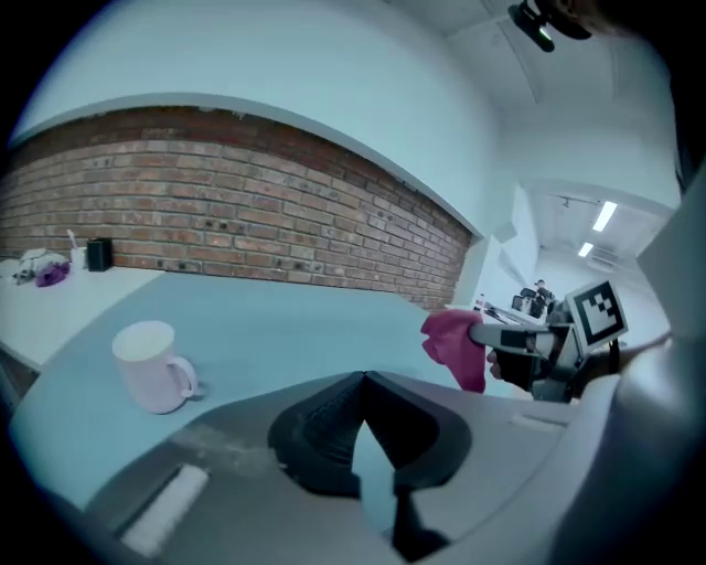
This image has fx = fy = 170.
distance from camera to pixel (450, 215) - 1.13 metres
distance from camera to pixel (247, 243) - 0.60 metres
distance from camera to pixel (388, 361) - 0.37 metres
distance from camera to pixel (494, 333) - 0.17 metres
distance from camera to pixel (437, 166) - 0.77 metres
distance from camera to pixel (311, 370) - 0.29 metres
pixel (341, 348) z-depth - 0.38 metres
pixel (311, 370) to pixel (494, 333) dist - 0.30 metres
